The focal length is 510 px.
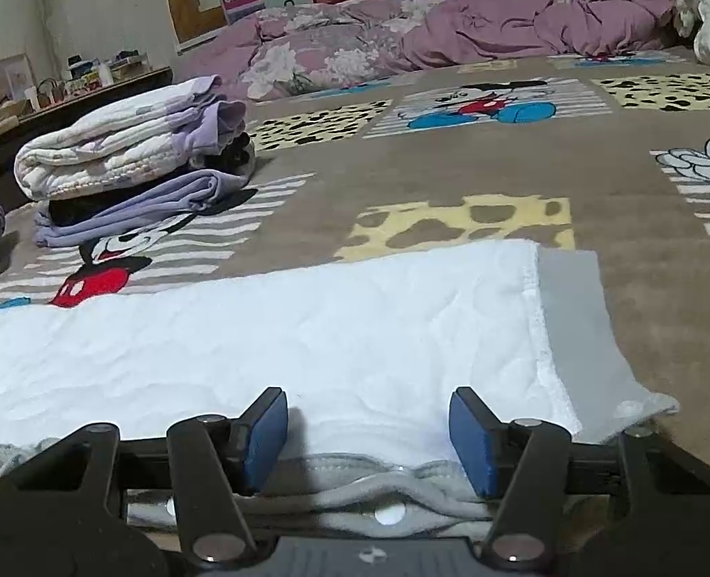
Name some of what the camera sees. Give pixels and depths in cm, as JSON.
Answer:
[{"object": "purple duvet", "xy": [444, 18], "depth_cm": 118.7}, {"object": "white quilted garment", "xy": [239, 339], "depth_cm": 18.1}]

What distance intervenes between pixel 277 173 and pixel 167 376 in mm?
371

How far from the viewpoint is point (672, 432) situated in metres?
0.13

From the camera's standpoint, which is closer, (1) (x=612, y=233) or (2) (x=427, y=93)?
(1) (x=612, y=233)

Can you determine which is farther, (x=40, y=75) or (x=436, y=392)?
(x=40, y=75)

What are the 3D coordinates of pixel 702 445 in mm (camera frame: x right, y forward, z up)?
(105, 123, -48)

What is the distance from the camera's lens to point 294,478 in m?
0.12

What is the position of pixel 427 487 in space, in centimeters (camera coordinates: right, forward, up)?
(1.7, 11.2, -4.7)

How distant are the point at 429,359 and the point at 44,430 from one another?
0.14 m

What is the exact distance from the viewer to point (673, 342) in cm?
16.6

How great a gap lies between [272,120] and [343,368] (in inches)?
33.76

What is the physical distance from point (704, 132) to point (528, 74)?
0.52m

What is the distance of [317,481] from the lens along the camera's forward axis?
12.0 centimetres

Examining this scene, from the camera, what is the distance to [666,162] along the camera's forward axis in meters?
0.33

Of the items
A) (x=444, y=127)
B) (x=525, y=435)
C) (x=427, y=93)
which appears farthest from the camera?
(x=427, y=93)

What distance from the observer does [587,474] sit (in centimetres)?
7.9

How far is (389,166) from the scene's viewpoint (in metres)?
0.45

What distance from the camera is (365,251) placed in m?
0.30
